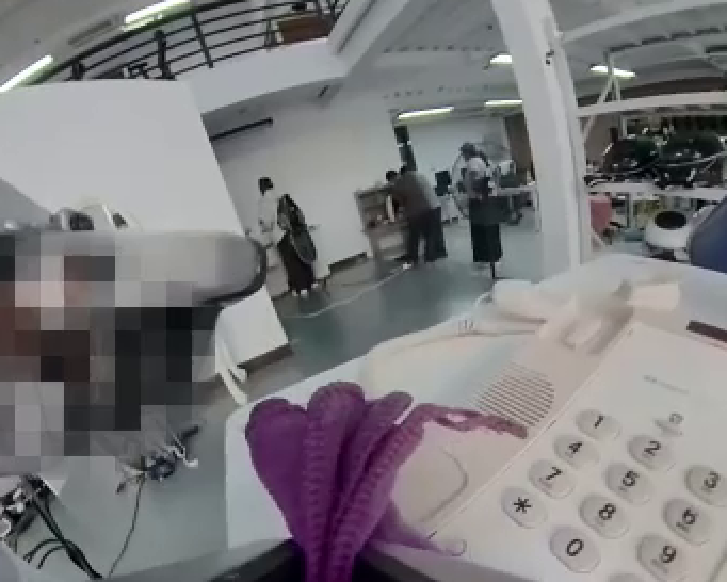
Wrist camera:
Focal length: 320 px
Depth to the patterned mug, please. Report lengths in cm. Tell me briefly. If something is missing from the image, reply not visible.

not visible

From this vantage point, how far off is the purple cloth (cm)? Tell me briefly. If something is missing from the image, reply not visible.

Estimated at 8.6 centimetres.

depth of the spot at (248,384)
Report lengths in cm. Tell me briefly.

Maybe 217.6 centimetres.

